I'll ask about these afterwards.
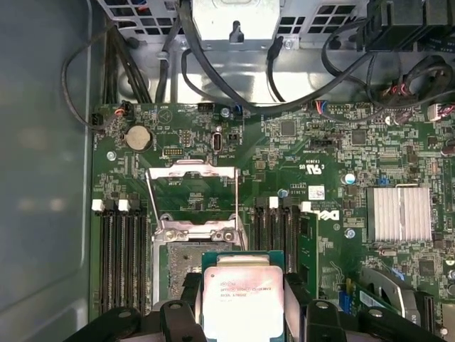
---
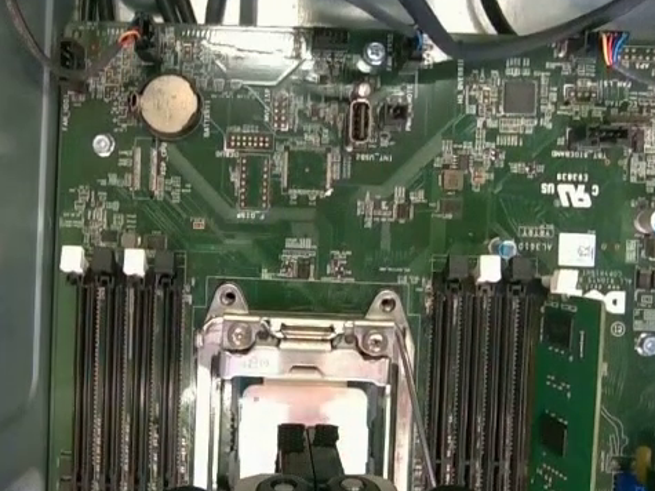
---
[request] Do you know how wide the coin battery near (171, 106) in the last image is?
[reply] 0.02 m
